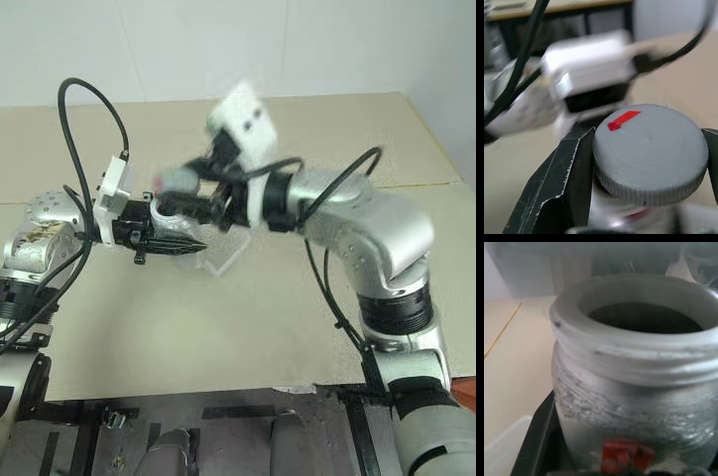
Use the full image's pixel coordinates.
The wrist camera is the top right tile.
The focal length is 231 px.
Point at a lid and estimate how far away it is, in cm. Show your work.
Position in the image: (650, 151)
Edges: (594, 155), (708, 155)
Size in the image = 708 - 594 = 114 px
Real size ≈ 4.4 cm
Distance from the camera = focal length × real size / size in the image = 231 × 4.4 / 114 = 8.9 cm
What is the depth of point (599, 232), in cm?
5.2
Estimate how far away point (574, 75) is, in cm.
11.9
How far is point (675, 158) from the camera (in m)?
0.088
